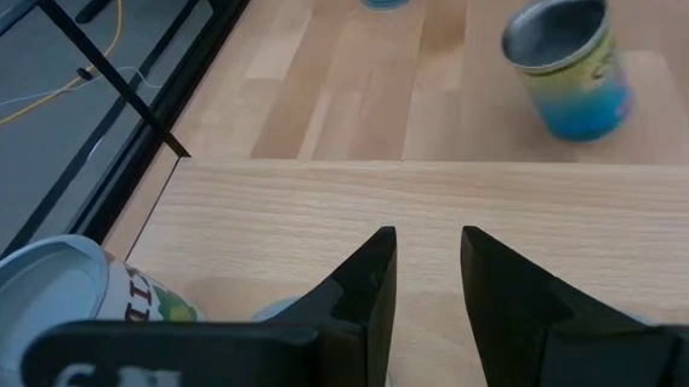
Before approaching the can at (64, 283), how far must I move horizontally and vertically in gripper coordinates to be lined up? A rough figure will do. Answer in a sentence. The alignment correction needed for the can at (64, 283) in the end effector's frame is 151 mm left and 47 mm down.
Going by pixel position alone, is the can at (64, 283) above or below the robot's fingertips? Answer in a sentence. In the camera image, the can at (64, 283) is below the robot's fingertips.
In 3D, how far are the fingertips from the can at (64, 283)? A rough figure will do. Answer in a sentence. The separation between the fingertips and the can at (64, 283) measures 164 mm.
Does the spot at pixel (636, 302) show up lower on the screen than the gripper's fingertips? Yes.
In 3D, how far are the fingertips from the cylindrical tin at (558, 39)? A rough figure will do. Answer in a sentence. The separation between the fingertips and the cylindrical tin at (558, 39) measures 207 mm.
